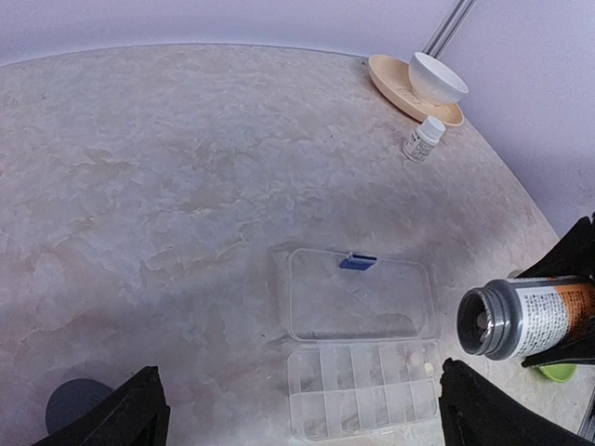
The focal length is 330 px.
In the image, the sideways direction toward the uncapped grey pill bottle at (521, 319) for the gripper is right.
The gripper backs away from the blue clip at (358, 263) by moving to the left.
The open pill organiser at (363, 391) is out of line with the gripper, and to fix that it must be moved in the image to the left.
The vertical direction in the picture that takes the uncapped grey pill bottle at (521, 319) to the open pill organiser at (363, 391) is down.
